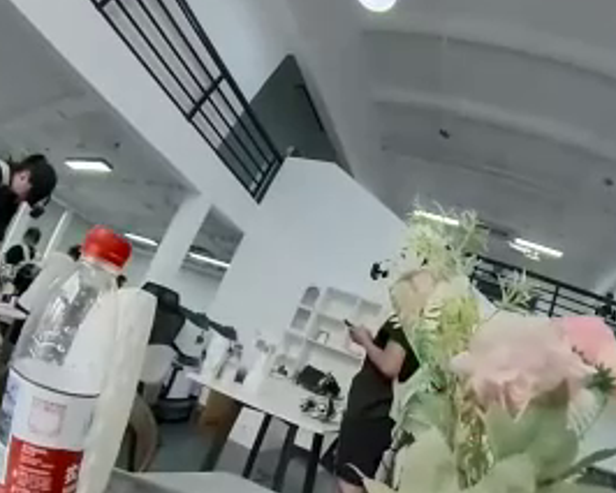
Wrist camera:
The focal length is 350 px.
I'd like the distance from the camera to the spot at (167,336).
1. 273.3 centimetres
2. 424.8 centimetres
1
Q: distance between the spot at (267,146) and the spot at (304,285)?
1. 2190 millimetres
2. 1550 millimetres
1
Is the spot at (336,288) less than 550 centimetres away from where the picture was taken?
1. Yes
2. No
1
